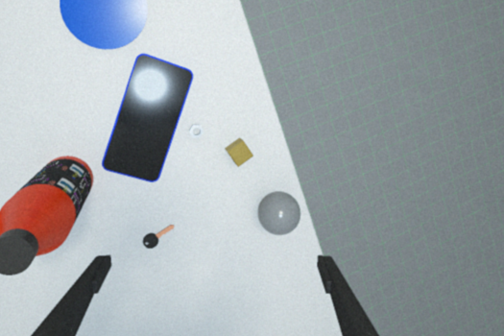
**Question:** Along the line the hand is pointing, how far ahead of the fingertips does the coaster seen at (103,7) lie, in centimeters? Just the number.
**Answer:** 28.6

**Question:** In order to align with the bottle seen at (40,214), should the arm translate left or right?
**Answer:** left

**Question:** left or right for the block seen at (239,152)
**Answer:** right

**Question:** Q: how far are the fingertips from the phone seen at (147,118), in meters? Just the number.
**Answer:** 0.292

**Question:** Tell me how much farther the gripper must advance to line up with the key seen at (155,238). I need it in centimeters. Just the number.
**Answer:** 26.2

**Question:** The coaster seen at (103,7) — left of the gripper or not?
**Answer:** yep

